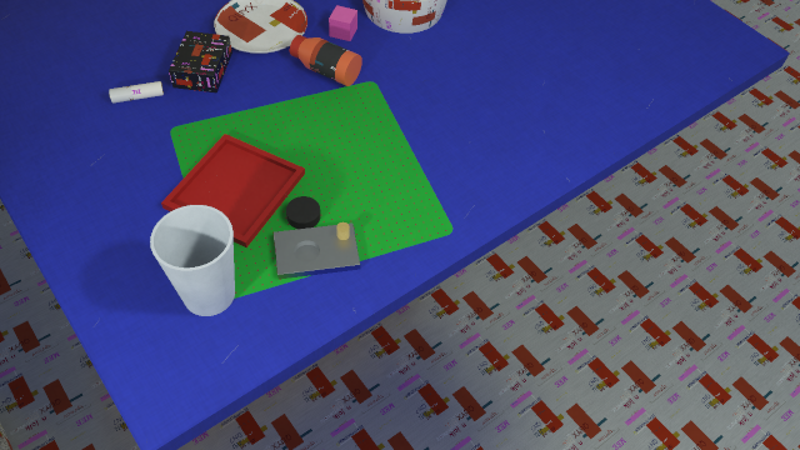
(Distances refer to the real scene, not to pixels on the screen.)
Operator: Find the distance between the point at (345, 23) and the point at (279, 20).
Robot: 0.107 metres
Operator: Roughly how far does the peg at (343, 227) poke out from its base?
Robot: 0.015 metres
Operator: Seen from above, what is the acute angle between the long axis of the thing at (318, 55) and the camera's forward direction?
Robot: 63°
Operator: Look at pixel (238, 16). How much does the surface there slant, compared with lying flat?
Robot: 2°
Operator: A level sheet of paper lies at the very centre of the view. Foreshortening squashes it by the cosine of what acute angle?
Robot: 37°
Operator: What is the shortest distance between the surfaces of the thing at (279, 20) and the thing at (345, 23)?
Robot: 0.033 metres
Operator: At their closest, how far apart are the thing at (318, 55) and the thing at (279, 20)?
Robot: 0.014 metres
